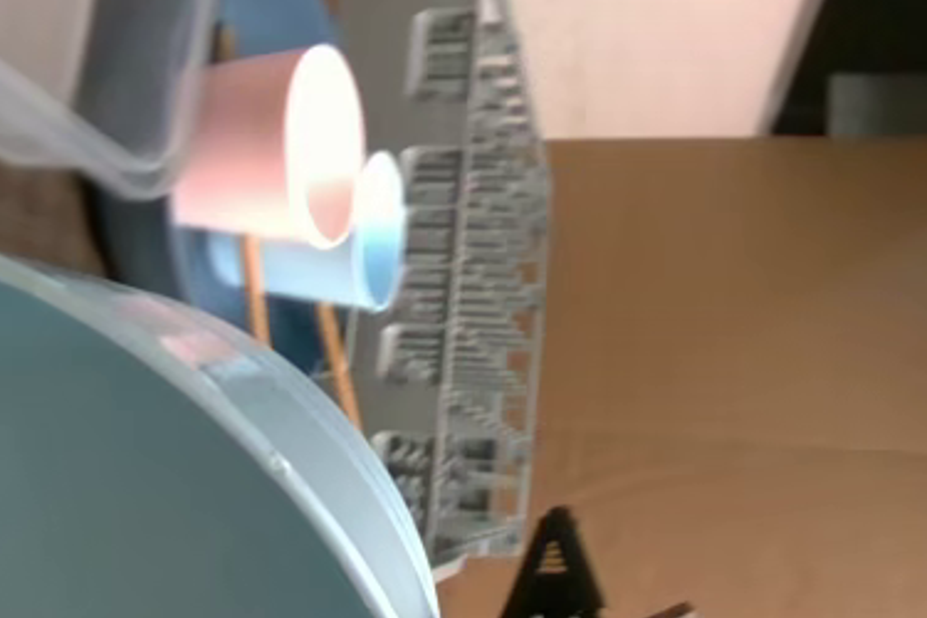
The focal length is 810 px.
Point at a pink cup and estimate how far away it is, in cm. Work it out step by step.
Location: (265, 184)
Edge pixels: (258, 237), (287, 53)
Apparent span = sqrt((287 - 258)^2 + (237 - 53)^2) = 186 px
Actual span ≈ 6.8 cm
Depth = focal length * actual span / apparent span = 810 * 6.8 / 186 = 29.6 cm
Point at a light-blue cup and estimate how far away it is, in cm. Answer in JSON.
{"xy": [35, 584], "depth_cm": 13.4}
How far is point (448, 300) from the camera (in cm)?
51.4
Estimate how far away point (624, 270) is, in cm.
109.5
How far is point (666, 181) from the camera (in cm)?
109.2
